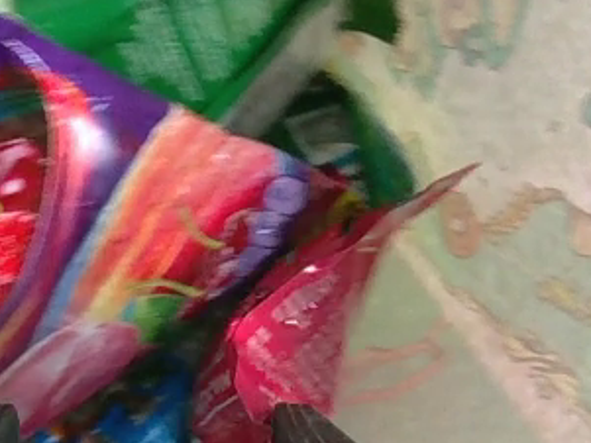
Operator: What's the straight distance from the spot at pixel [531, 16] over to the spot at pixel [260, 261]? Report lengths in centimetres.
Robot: 8.5 centimetres
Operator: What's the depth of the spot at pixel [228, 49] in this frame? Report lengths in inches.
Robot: 6.7 inches
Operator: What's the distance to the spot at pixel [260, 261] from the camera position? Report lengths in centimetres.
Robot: 17.7 centimetres
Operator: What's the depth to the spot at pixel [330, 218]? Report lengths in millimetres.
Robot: 188 millimetres
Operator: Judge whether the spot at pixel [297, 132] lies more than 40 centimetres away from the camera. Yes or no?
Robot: no
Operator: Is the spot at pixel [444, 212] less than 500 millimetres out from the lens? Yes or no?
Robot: yes
